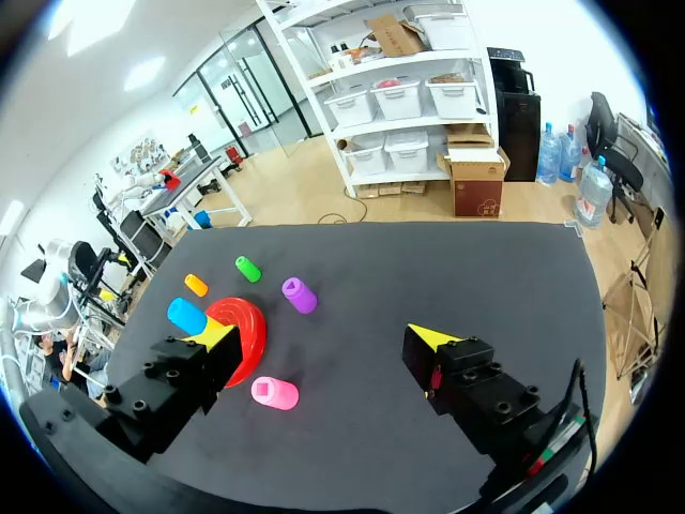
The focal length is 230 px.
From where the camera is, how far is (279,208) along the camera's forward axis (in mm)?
2176

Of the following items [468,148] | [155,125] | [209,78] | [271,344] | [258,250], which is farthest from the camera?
[155,125]

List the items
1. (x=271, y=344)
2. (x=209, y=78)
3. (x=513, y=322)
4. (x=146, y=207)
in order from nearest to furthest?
(x=513, y=322) → (x=271, y=344) → (x=146, y=207) → (x=209, y=78)

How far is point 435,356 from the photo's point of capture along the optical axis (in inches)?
2.89

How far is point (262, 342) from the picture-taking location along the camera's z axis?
1.061ft

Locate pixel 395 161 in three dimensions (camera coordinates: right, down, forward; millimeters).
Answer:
(471, -640, 1493)

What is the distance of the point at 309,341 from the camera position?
30.6cm

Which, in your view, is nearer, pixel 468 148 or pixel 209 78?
pixel 468 148

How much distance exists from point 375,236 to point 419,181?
140.3cm

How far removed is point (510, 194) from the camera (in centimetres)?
122.8

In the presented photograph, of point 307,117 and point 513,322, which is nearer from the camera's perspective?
point 513,322

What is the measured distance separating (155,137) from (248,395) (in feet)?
18.574

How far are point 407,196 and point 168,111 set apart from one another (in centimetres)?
535.7

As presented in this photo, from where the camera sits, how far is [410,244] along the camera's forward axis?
353 millimetres

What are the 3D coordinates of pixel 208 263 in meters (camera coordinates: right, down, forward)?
(-0.335, 0.038, 0.560)

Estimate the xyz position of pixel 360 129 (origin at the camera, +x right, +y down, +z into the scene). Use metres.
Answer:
(0.200, -0.803, 1.341)

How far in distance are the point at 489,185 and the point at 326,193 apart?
1.395m

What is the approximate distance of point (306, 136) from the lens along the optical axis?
11.957ft

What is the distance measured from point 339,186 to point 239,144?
3.229 meters

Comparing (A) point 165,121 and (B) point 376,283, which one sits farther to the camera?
(A) point 165,121

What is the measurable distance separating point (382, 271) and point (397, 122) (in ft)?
4.117

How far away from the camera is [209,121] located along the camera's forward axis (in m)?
3.782

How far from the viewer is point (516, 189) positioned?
1.236 m
